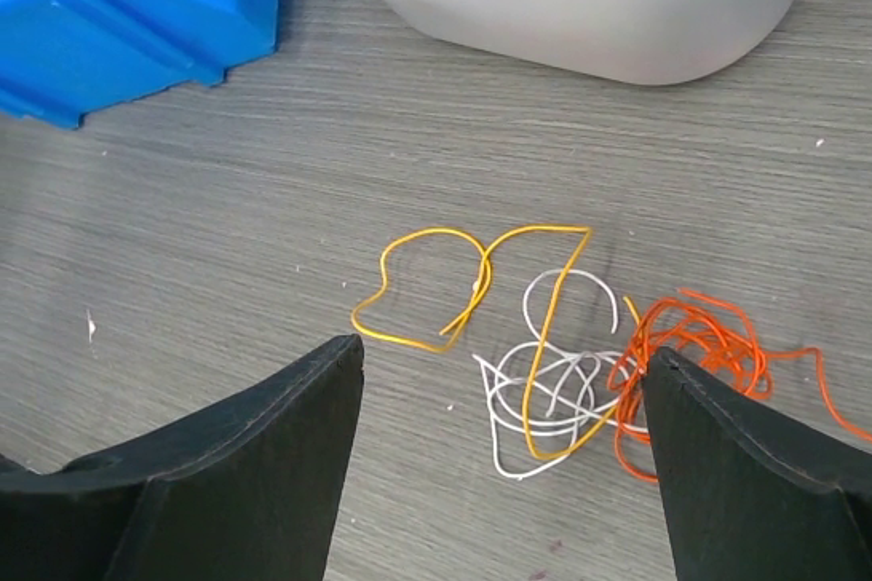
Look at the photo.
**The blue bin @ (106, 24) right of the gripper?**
nope

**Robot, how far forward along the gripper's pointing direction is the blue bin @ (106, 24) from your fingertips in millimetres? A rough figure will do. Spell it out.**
two hundred fifty millimetres

